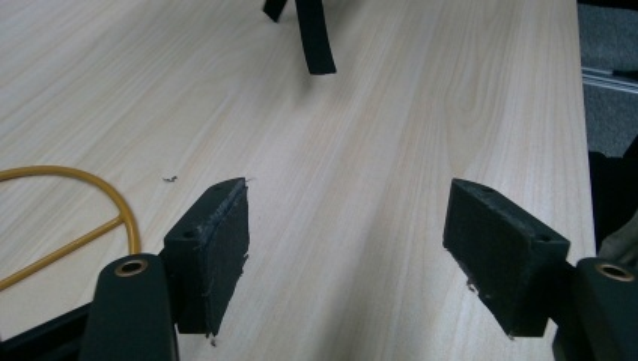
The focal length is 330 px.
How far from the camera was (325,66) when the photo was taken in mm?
208

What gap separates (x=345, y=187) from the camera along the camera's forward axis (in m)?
0.184

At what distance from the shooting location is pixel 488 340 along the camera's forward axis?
0.457 feet

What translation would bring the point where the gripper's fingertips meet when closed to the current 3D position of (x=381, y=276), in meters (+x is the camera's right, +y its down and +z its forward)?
(0.020, 0.040, 0.044)

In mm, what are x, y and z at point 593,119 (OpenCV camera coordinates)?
(941, -206, 1100)

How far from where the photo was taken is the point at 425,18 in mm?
273

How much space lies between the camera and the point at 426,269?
6.19 inches

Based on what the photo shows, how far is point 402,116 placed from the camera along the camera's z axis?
0.213m

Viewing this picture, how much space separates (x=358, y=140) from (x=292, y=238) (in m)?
0.075

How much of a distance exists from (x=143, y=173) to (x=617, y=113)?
1480mm

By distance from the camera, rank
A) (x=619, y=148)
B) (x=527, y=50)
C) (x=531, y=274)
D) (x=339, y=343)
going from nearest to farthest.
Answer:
(x=531, y=274) < (x=339, y=343) < (x=527, y=50) < (x=619, y=148)

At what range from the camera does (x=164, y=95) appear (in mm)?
231

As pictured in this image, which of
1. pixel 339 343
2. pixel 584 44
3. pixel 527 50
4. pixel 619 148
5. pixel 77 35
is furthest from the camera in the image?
pixel 584 44

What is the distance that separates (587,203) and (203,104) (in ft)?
0.783

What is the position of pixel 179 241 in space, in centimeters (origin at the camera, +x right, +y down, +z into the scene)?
(-2.9, 1.3, 6.8)

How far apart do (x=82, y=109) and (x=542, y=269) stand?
0.903 feet

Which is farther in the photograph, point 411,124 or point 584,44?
point 584,44

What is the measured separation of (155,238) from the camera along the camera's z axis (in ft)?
0.560

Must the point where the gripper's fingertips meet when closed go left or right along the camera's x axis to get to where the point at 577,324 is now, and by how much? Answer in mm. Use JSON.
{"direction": "right", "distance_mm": 40}

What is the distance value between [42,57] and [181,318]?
0.300m

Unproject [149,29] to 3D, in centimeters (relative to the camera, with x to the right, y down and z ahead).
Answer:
(-14.5, -13.0, 27.9)

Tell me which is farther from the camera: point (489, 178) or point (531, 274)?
point (489, 178)

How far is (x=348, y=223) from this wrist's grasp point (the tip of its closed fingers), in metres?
0.062

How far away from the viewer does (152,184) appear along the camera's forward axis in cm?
19.0

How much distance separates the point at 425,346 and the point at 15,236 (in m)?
0.216

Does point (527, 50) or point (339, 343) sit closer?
point (339, 343)

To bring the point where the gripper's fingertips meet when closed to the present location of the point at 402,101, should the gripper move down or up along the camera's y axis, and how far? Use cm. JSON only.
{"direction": "up", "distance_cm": 6.0}
